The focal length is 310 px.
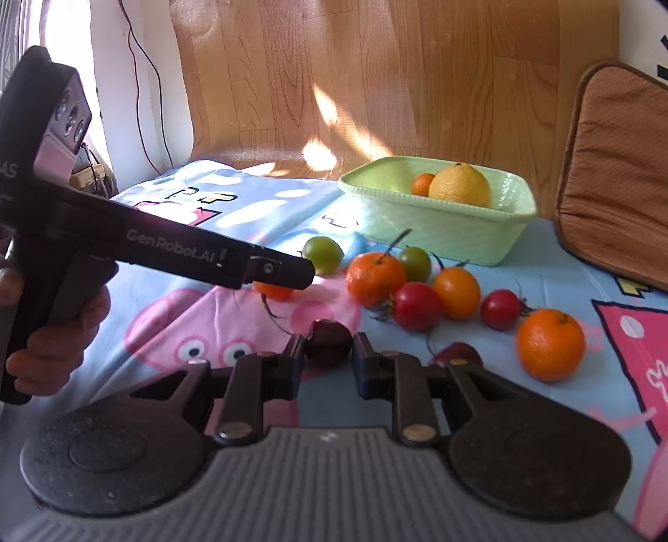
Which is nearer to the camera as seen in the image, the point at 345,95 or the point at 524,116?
the point at 524,116

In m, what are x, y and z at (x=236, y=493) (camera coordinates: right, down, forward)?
(-0.015, 0.037, 0.039)

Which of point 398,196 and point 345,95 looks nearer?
point 398,196

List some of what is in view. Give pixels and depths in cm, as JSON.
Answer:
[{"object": "dark cherry", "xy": [328, 342], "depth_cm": 13.8}]

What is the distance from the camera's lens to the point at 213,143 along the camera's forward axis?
599mm

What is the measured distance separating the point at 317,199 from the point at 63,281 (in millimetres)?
312

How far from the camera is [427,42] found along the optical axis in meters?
0.306

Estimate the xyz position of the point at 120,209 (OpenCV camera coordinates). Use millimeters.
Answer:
(-69, -20, 87)

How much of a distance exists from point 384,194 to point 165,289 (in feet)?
0.633

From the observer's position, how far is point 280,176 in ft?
1.616

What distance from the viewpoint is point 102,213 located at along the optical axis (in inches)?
3.27

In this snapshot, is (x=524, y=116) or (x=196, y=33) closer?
(x=524, y=116)

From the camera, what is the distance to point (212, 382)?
0.084 m

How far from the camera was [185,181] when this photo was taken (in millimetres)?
503

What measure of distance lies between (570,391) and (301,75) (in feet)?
1.700

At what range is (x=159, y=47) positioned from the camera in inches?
20.22

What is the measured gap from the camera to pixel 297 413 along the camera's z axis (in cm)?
14.1

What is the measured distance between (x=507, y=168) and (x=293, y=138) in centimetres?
35.1
